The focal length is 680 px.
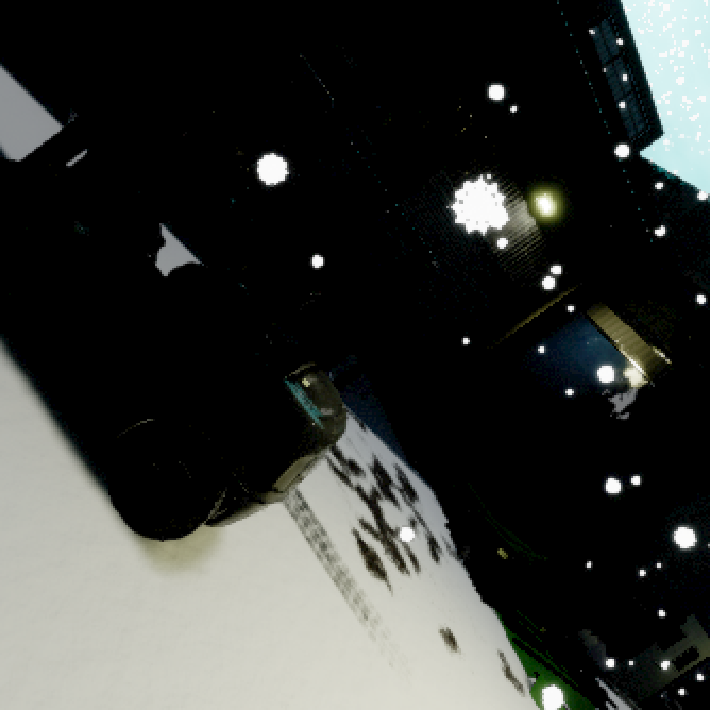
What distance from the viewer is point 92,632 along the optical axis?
3.24 metres

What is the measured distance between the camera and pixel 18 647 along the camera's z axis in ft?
9.41

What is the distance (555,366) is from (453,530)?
8.77 meters

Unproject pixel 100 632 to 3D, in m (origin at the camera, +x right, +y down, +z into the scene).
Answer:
(-1.11, 1.23, 3.28)

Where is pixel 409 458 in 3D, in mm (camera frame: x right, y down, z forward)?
(1026, 1753, 11990)

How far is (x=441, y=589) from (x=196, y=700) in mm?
5589

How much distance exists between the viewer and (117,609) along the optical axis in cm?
348

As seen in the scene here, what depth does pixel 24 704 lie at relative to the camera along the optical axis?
274 cm

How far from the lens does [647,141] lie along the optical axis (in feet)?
65.5

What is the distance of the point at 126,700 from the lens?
317cm

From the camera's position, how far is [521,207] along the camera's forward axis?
1660cm

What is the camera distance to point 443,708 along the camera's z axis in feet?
20.6

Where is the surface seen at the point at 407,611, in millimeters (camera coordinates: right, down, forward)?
(578, 2555, 7065)

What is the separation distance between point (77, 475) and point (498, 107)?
1356cm

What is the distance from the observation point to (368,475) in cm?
910

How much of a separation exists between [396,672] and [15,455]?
3.77 meters
